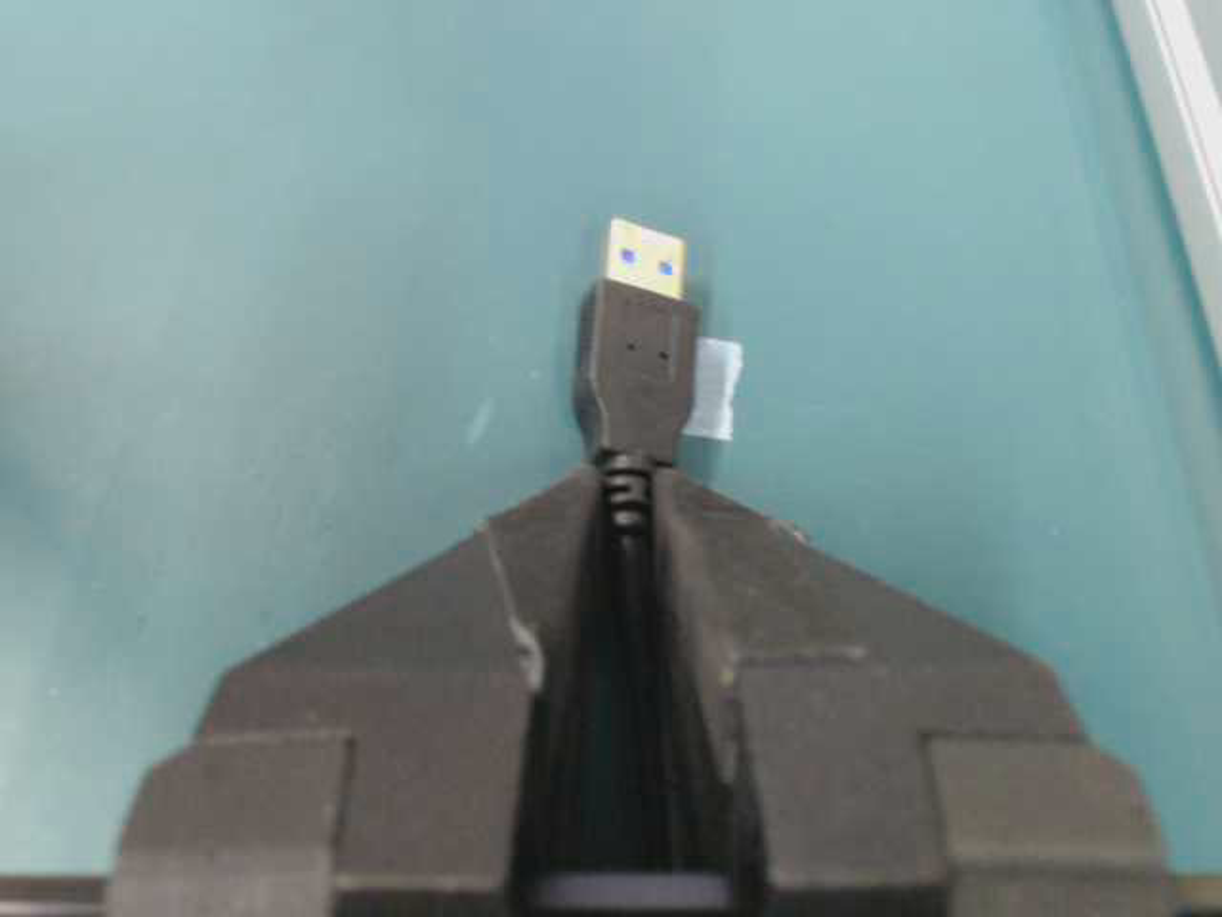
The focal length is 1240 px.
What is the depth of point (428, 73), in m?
0.172
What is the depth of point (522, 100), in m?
0.171
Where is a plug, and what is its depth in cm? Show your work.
Position in the image: (638, 323)
Edges: (579, 337), (693, 346)
Size in pixels = sqrt((693 - 579)^2 + (346 - 337)^2) = 114 px
Actual size ≈ 1.5 cm
Distance from the camera = focal length * actual size / size in pixels = 1240 * 1.5 / 114 = 16.3 cm
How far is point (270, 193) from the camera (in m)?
0.160
